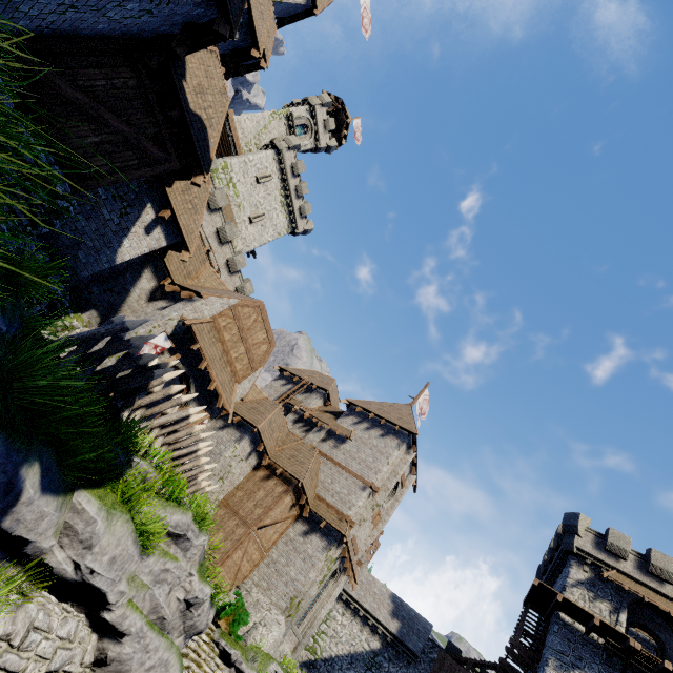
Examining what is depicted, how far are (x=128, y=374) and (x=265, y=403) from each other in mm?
16340

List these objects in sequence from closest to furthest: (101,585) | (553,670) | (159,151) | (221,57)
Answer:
(101,585), (159,151), (221,57), (553,670)

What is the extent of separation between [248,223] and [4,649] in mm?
39138

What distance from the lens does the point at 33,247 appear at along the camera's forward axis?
10.5 metres

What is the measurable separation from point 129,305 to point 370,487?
1849cm

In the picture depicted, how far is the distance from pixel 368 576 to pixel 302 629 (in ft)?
47.7

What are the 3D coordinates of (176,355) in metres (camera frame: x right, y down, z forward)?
(-6.88, 0.83, 14.44)

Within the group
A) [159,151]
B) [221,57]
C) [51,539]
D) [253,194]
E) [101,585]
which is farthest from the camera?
[253,194]

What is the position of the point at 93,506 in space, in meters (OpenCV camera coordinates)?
(-4.33, 3.02, 5.99)

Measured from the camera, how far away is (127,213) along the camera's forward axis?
12.5m

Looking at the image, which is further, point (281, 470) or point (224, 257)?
point (224, 257)

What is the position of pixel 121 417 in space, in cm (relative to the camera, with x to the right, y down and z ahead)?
(-499, 189, 781)

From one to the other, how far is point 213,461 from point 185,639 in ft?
29.9

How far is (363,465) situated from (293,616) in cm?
964

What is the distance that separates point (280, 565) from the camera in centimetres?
1998

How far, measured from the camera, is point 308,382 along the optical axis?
3247cm

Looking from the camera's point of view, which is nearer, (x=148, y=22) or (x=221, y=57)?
(x=148, y=22)

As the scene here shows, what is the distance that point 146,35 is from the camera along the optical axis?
8773mm

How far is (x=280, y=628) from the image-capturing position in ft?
57.0

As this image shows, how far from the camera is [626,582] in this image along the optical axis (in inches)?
931

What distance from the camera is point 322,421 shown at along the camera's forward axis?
28.0 m

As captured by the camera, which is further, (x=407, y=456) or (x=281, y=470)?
(x=407, y=456)

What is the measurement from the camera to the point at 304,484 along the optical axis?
68.2ft
